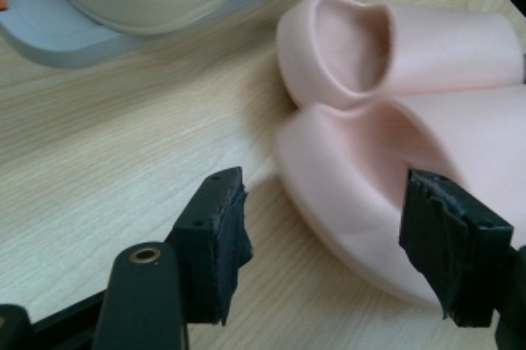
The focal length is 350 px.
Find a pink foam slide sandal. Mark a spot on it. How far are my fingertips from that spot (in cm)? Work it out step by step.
Where the fingertips would meet: pixel (320, 196), depth ≈ 11.2 cm
Pink foam slide sandal: pixel (363, 51), depth ≈ 20.1 cm
Ahead = object depth − fingertip depth = 20.1 − 11.2 = 8.9 cm
Right of the fingertips ≈ 3.3 cm
Down from the fingertips ≈ -8.3 cm
Distance = √(ahead² + right² + down²) = √(8.9² + 3.3² + (-8.3)²) = 12.6 cm
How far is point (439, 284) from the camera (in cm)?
8.5
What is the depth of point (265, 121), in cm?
21.3
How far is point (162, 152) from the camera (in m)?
0.177
